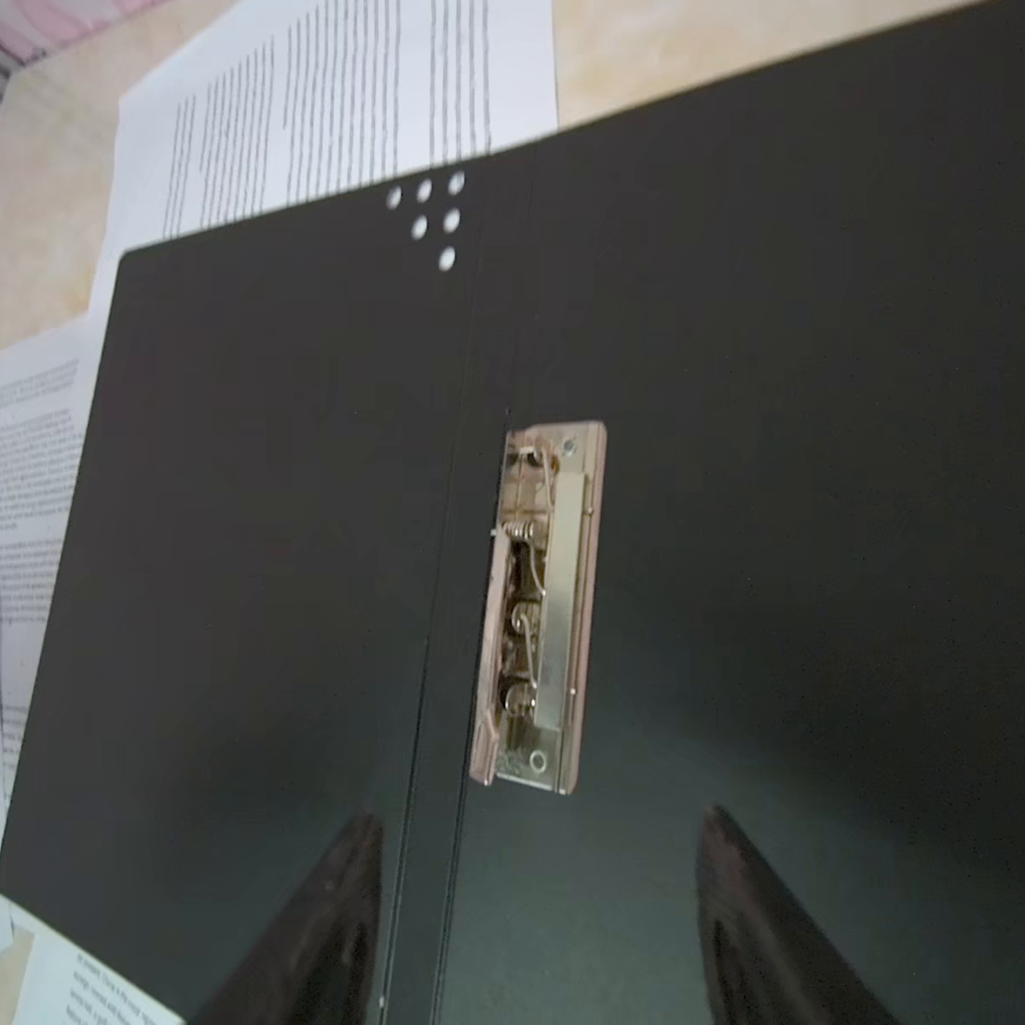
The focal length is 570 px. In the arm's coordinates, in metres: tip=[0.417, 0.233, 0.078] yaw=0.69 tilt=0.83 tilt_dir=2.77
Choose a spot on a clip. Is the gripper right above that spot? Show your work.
Clip: at (541, 604)
Going straight down, the gripper lands at: (642, 772)
Offset right in the picture ≈ -0.028 m
Offset up in the picture ≈ 0.043 m
Picture right, in the arm's axes = (cos(yaw), sin(yaw)) = (cos(0.69), sin(0.69)) = (0.771, 0.637)
Picture up, in the arm's axes = (-sin(yaw), cos(yaw)) = (-0.637, 0.771)
Move = offset right × picture right + offset up × picture up = -0.028 × (0.771, 0.637) + 0.043 × (-0.637, 0.771) = (-0.049, 0.015) m
New position = tip + move = (0.417, 0.233) + (-0.049, 0.015) = (0.368, 0.248) m
Distance to move = √((-0.049)² + 0.015²) = 0.051 m
Lined up (within 0.02 m)? 0.051 ≥ 0.02, so no
